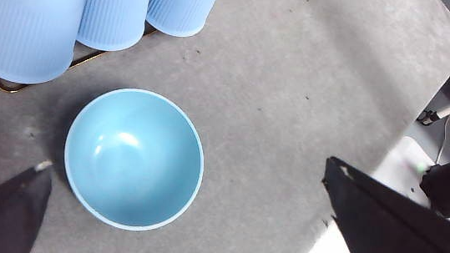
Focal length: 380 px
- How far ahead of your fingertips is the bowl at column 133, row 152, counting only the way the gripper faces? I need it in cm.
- 21.6 centimeters
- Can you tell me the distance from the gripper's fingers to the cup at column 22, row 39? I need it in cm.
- 21.6 centimeters
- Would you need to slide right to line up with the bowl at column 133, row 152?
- nope
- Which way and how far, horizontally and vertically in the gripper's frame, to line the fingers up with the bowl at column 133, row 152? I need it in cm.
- 5.5 centimeters left, 12.5 centimeters down
